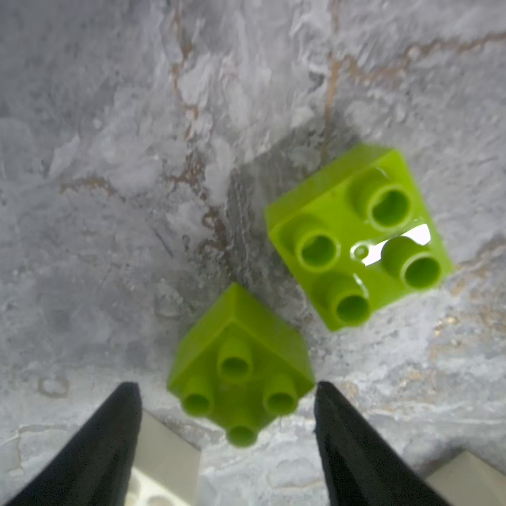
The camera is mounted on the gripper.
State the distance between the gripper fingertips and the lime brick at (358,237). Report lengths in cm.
6.7 centimeters.
